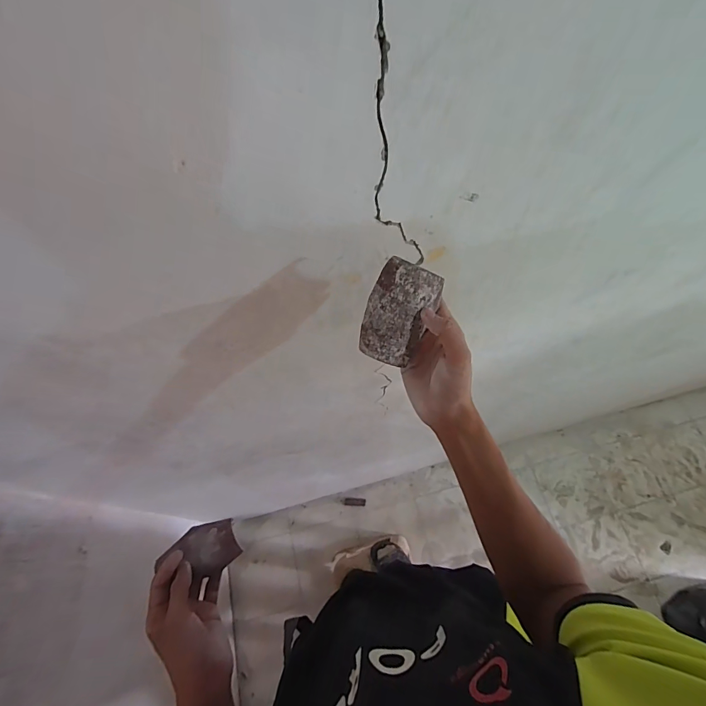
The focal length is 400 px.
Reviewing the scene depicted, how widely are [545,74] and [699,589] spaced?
6.706ft

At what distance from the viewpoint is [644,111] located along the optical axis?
1.195 feet

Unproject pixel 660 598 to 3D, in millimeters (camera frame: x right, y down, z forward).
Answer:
(1284, 1033, 1558)

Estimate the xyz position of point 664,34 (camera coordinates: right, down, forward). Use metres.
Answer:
(0.244, -0.248, 0.309)

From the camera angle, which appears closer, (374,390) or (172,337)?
(172,337)

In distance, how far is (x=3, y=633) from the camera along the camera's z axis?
0.69 metres

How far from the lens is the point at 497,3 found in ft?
0.86

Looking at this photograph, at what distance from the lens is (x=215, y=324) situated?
485 mm

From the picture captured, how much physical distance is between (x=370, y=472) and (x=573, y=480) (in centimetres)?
93.7

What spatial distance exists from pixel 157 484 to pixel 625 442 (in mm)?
1963

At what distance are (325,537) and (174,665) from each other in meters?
1.46

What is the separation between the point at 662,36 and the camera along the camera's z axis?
0.31 m

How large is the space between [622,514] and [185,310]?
2.06 metres

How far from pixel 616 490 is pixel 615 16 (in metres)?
2.00

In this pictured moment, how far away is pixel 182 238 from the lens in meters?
0.36

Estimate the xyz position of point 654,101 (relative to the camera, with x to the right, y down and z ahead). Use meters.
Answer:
(0.274, -0.227, 0.357)

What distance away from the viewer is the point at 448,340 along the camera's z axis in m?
0.37

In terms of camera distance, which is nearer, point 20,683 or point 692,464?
point 20,683

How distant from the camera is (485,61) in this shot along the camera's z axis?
11.46 inches

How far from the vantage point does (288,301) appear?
48.8cm

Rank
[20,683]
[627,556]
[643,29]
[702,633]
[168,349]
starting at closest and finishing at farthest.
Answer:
[643,29]
[168,349]
[20,683]
[702,633]
[627,556]

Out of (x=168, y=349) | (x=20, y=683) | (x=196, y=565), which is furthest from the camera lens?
(x=20, y=683)
